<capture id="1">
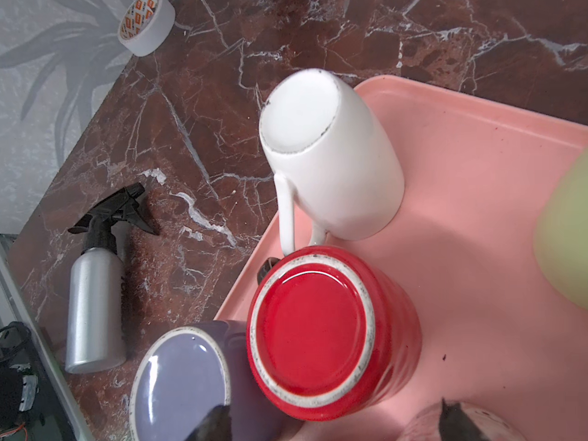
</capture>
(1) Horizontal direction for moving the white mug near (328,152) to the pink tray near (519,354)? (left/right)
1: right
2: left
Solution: 1
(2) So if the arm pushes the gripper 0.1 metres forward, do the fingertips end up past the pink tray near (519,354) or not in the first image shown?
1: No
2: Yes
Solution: 2
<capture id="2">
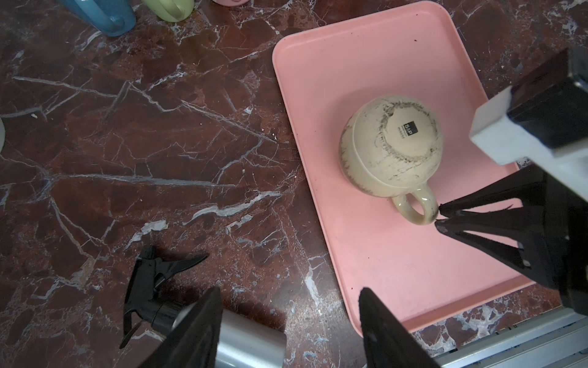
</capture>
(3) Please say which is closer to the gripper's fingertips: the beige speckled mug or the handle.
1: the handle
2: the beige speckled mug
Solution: 2
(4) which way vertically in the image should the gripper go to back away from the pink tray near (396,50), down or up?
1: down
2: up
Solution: 1
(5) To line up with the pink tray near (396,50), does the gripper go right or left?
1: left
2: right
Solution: 2
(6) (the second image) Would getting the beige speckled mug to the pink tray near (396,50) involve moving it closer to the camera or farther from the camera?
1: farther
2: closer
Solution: 1
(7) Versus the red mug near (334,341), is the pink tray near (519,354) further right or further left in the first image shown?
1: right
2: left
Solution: 1
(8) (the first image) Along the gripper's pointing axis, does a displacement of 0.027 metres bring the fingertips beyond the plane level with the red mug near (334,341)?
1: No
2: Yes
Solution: 1
